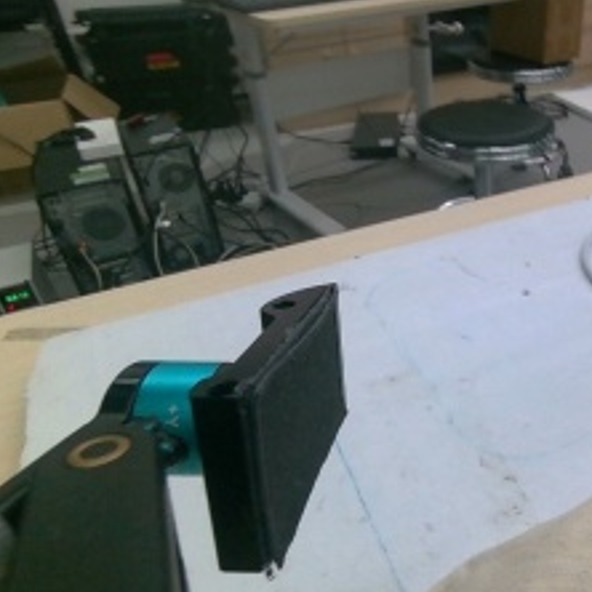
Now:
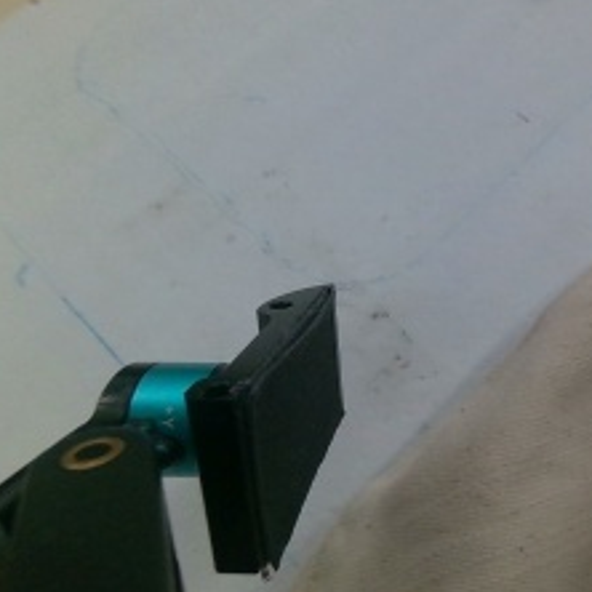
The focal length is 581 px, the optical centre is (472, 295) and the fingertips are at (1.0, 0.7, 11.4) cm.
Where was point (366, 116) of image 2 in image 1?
[532, 364]
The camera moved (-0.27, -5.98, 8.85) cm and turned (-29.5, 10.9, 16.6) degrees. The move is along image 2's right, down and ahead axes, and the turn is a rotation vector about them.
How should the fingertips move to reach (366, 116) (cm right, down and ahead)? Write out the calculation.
Match in image 1: (532, 364)
Lens distortion: small
Without the rotation = (532, 364) rotated by (29.5, -10.9, -16.6) degrees = (393, 50)
Shift in y = 50 - 116 = -66 px
Pixels from centre = 50 - 295 = -245 px
Depth = (focal length * move down - pixels from centre * move ahead) / shift = (581 * (-5.98) - (-245) * 8.85) / (-66) = (-3474.38 - (-2168.25)) / (-66) = -1306.13 / (-66) = 19.8 cm
Right of the camera = (x - centre x) * depth / focal length = (366 - 472) * 19.8 / 581 = -3.6 cm
Down from the camera = (y - centre y) * depth / focal length = (116 - 295) * 19.8 / 581 = -6.1 cm
Offset = (right, down, depth) - fingertips = (-3.6, -6.1, 19.8) - (1.0, 0.7, 11.4) = (-4.6, -6.8, 8.4) cm
Is that point where the fingertips would close? no
